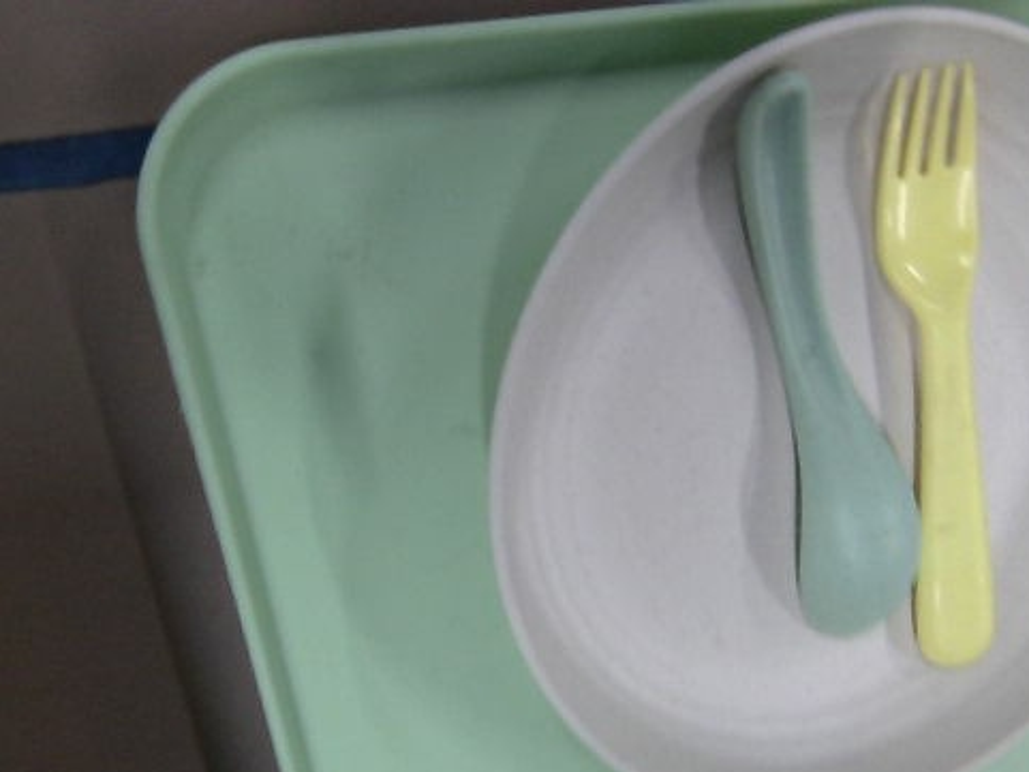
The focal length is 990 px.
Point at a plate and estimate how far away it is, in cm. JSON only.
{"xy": [642, 439], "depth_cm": 25.5}
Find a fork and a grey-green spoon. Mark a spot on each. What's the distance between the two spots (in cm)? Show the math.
Fork: at (927, 165), depth ~ 24.4 cm
Grey-green spoon: at (856, 501), depth ~ 26.4 cm
Gap across the image ~ 8.3 cm
Depth gap = 26.4 - 24.4 = 2.0 cm
Total distance = sqrt(gap across the image**2 + depth gap**2) = sqrt(8.3**2 + 2.0**2) = 8.5 cm
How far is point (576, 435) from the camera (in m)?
0.25
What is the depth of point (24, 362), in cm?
21.5
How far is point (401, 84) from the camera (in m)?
0.22
